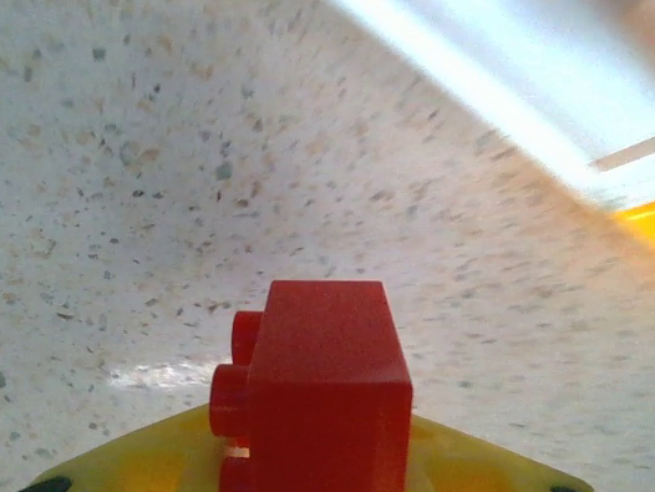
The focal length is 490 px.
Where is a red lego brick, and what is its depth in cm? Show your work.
Pixel: (315, 391)
Endpoints: (211, 417), (410, 417)
Span in pixels = 410 - 211 = 199 px
True span ~ 2.8 cm
Depth = focal length * true span / span in pixels = 490 * 2.8 / 199 = 6.9 cm
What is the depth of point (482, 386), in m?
0.17
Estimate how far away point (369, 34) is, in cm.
12.0
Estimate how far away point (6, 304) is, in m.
0.13
